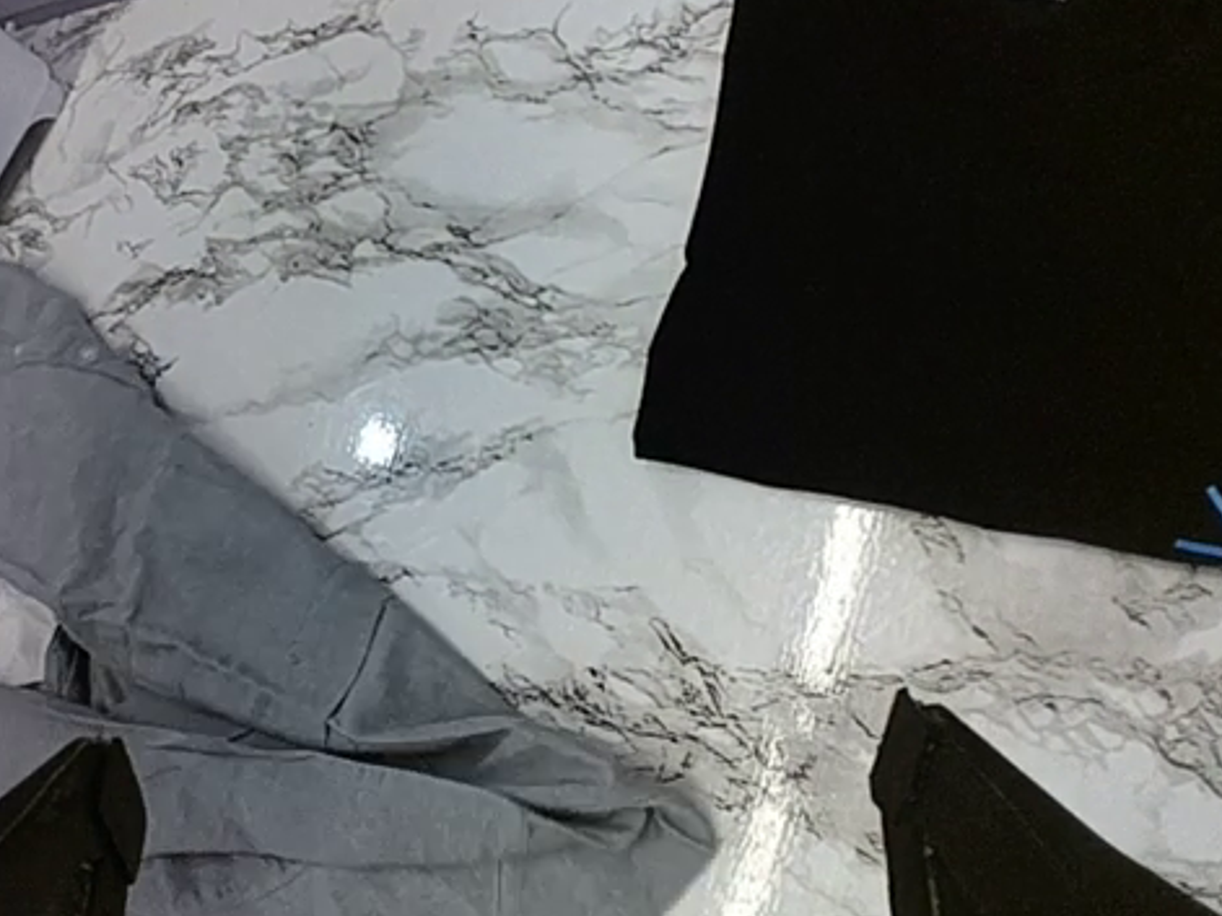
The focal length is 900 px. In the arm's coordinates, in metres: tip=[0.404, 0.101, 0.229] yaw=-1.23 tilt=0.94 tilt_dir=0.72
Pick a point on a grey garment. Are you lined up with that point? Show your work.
Grey garment: at (361, 816)
Going straight down, the gripper lands at: (779, 714)
Gap right in the picture ~ -0.154 m
Gap up in the picture ~ -0.036 m
Picture right, in the arm's axes = (cos(yaw), sin(yaw)) = (cos(-1.23), sin(-1.23)) = (0.334, -0.942)
Picture up, in the arm's axes = (-sin(yaw), cos(yaw)) = (0.942, 0.334)
Move = gap right * picture right + gap up * picture up = -0.154 * (0.334, -0.942) + (-0.036) * (0.942, 0.334) = (-0.085, 0.133) m
Target = tip + move = (0.404, 0.101) + (-0.085, 0.133) = (0.319, 0.234) m
Distance to move = sqrt((-0.085)**2 + 0.133**2) = 0.158 m
Lined up (within 0.02 m)? 0.158 >= 0.02, so no
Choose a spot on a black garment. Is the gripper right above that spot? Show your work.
Black garment: at (1007, 286)
Going straight down, the gripper lands at: (779, 714)
Gap right in the picture ~ 0.098 m
Gap up in the picture ~ 0.131 m
Picture right, in the arm's axes = (cos(yaw), sin(yaw)) = (cos(-1.23), sin(-1.23)) = (0.334, -0.942)
Picture up, in the arm's axes = (-sin(yaw), cos(yaw)) = (0.942, 0.334)
Move = gap right * picture right + gap up * picture up = 0.098 * (0.334, -0.942) + 0.131 * (0.942, 0.334) = (0.156, -0.049) m
Target = tip + move = (0.404, 0.101) + (0.156, -0.049) = (0.560, 0.052) m
Distance to move = sqrt(0.156**2 + (-0.049)**2) = 0.164 m
Lined up (within 0.02 m)? 0.164 >= 0.02, so no
